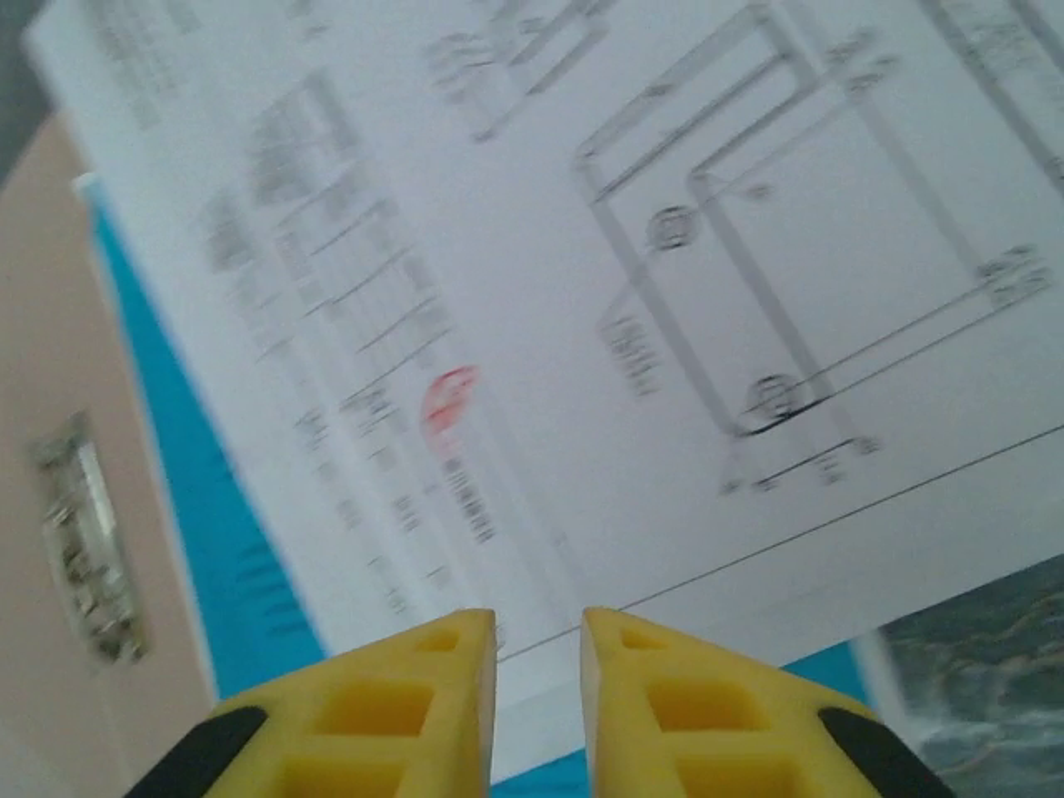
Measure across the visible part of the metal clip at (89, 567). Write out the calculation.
Real span: about 9.8 cm
Opposite edges: (53, 436), (116, 662)
Span in pixels = sqrt((116 - 53)^2 + (662 - 436)^2) = 235 px
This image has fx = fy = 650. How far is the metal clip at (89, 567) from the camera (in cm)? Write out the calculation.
Depth = focal length * real span / span in pixels = 650 * 9.8 / 235 = 27.1 cm
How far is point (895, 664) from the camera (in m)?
0.121
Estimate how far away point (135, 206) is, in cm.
23.2
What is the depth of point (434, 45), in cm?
16.1
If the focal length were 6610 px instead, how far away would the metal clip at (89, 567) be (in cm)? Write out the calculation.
Depth = focal length * real span / span in pixels = 6610 * 9.8 / 235 = 275.7 cm
